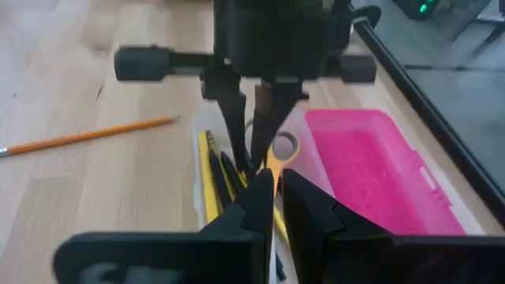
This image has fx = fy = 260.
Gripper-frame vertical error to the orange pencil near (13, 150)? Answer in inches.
Down: 1.7 inches.

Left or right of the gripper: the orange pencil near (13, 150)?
Left.

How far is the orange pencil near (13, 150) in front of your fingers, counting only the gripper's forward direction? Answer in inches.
Roughly 5.4 inches.

